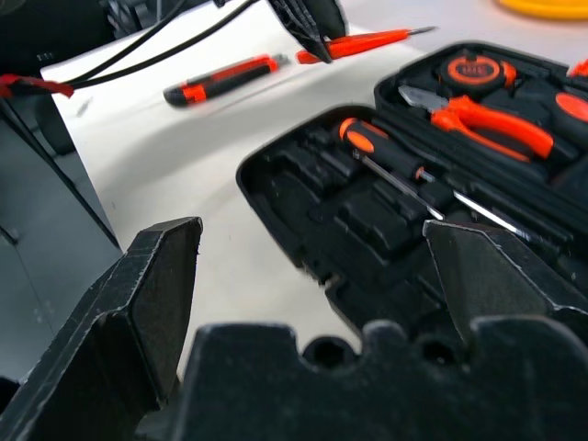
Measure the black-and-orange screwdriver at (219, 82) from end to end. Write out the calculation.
Real size: about 15.1 cm
Opposite edges: (167, 100), (288, 59)
Size in the image = sqrt((288 - 167)^2 + (100 - 59)^2) = 128 px
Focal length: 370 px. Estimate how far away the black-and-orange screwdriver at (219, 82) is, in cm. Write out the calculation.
Depth = focal length * real size / size in the image = 370 * 15.1 / 128 = 43.6 cm
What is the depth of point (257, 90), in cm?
40.9
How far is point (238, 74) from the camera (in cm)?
41.9
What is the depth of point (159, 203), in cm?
31.6
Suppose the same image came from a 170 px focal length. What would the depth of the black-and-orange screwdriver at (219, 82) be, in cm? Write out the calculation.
Depth = focal length * real size / size in the image = 170 * 15.1 / 128 = 20.1 cm
